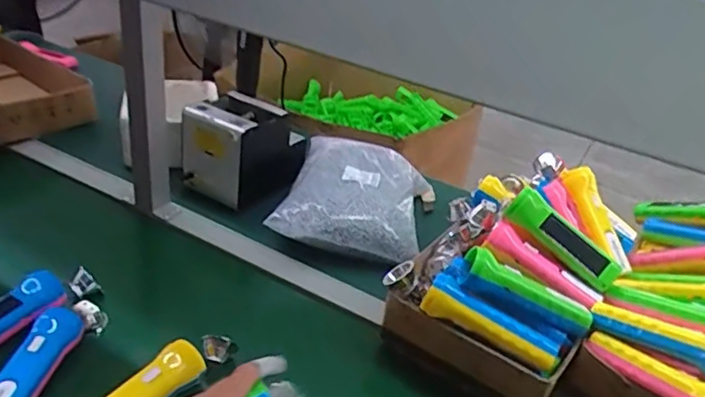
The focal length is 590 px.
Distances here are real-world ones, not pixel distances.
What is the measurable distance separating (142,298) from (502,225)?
64.7 centimetres

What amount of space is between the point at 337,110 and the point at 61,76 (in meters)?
0.723

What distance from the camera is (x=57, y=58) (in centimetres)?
136.6

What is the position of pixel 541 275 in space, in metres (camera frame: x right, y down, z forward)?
(0.236, 0.096, 0.733)

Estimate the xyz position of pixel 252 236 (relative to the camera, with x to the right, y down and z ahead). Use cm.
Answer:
(-14.9, 5.6, 87.2)

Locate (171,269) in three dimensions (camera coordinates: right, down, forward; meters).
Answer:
(-0.305, 0.120, 0.987)

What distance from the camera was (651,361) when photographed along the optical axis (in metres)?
0.620

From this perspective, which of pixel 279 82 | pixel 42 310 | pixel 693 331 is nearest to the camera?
pixel 693 331

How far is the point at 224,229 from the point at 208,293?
0.162m

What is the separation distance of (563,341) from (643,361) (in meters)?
0.087

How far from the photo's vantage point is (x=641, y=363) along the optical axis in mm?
629

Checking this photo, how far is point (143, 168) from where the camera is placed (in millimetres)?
1001

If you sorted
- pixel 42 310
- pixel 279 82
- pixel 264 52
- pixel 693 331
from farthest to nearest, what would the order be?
pixel 279 82
pixel 264 52
pixel 42 310
pixel 693 331

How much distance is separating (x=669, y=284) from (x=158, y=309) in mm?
804

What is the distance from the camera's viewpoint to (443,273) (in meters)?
0.685

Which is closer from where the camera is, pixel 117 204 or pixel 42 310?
pixel 42 310

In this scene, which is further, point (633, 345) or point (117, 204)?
point (117, 204)

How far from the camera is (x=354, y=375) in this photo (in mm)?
761

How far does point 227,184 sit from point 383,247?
294mm

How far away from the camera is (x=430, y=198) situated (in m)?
1.084

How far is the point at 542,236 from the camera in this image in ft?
2.419

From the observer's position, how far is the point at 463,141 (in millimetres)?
1392

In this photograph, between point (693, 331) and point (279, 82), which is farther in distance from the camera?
point (279, 82)
